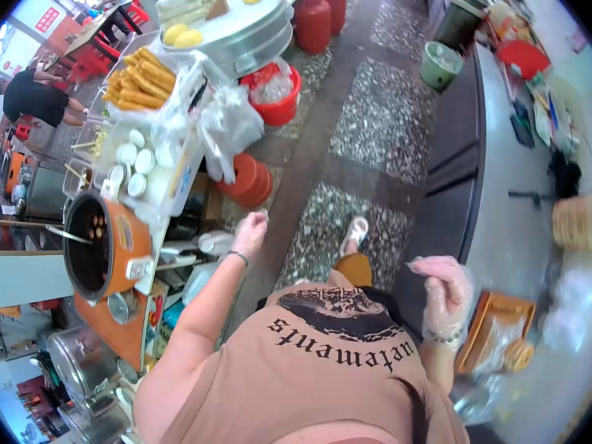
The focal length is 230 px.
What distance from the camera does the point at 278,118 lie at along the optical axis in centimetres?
131.9

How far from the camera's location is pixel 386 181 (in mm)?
1391

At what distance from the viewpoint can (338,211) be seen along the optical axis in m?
1.401

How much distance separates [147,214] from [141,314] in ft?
1.402

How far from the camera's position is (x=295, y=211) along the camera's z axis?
1438 mm

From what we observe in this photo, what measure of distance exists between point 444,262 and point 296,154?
1330 millimetres

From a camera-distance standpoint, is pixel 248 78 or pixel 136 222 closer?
pixel 136 222

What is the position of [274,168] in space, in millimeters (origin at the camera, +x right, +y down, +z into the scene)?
(-142, -355, 1474)

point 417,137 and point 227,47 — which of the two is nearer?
point 227,47

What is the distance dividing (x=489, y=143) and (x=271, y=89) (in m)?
1.124

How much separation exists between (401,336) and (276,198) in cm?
126.0

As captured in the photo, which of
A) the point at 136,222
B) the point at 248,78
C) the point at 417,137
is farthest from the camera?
the point at 417,137

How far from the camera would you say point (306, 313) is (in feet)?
0.952

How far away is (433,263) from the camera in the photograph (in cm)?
22.7

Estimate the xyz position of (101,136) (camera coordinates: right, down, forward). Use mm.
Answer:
(-968, -437, 766)

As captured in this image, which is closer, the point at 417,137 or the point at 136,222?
the point at 136,222

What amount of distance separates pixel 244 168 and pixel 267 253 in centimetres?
54.2

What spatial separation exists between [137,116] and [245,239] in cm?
54.8

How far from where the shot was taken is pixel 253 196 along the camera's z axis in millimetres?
1286

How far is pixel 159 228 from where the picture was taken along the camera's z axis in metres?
0.677

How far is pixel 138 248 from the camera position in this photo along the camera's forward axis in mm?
603

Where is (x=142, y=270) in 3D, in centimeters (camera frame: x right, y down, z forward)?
(-50.1, 15.7, 60.9)

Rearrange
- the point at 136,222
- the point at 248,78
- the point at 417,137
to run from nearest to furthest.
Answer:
1. the point at 136,222
2. the point at 248,78
3. the point at 417,137
